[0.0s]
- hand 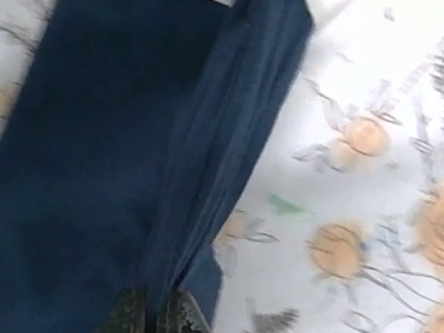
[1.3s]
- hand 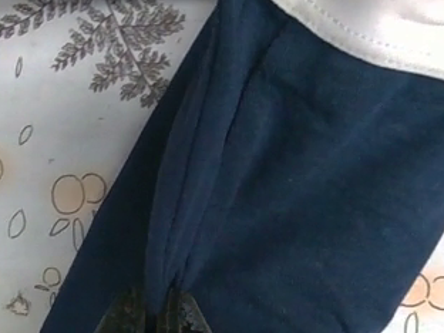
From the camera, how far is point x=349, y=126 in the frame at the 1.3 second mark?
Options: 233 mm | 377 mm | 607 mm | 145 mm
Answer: 145 mm
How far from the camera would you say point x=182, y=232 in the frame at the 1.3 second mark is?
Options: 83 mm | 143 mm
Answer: 143 mm
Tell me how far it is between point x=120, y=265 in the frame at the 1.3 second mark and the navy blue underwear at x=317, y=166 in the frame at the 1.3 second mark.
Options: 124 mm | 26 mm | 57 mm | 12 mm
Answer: 57 mm
